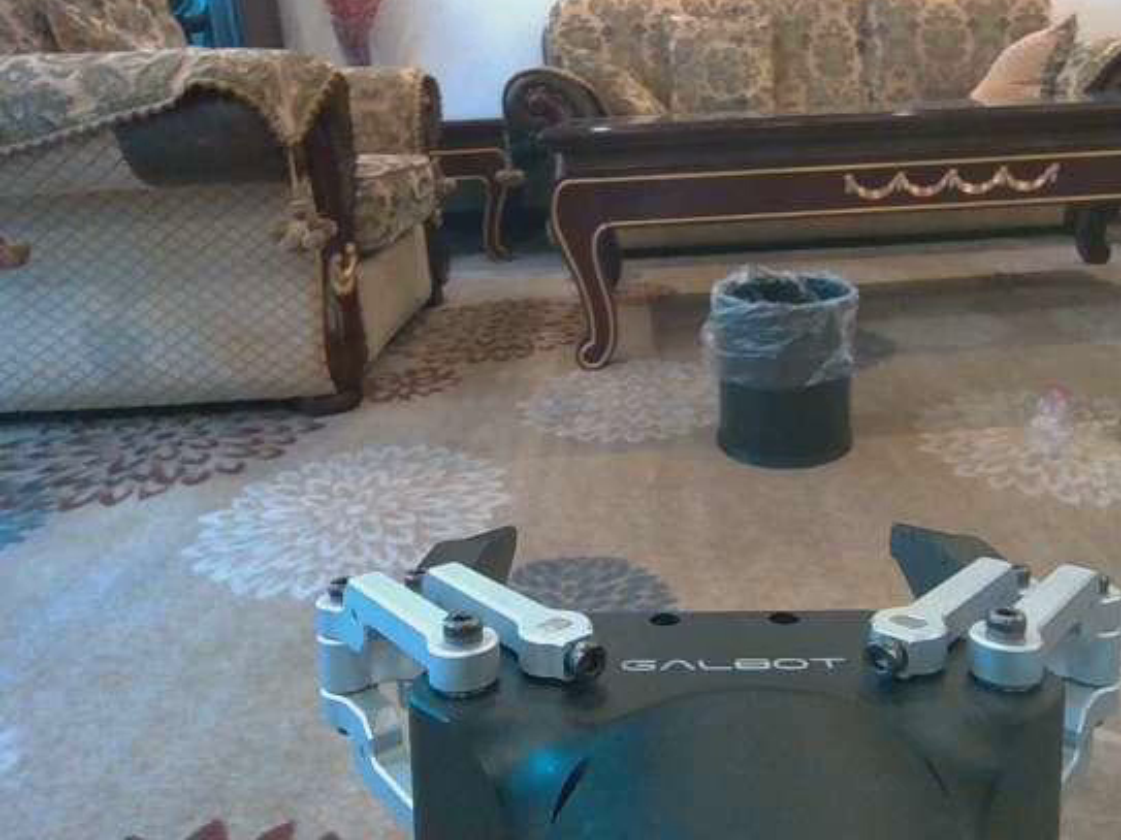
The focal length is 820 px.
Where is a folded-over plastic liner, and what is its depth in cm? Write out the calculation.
Position in the image: (777, 333)
Endpoints: (705, 324), (853, 334)
Span in pixels = √((853 - 705)² + (334 - 324)²) = 148 px
Actual span ≈ 22.2 cm
Distance = focal length · actual span / span in pixels = 820 · 22.2 / 148 = 123.0 cm
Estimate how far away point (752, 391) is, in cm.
125.7
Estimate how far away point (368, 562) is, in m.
1.067
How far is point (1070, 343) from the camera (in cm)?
178.6
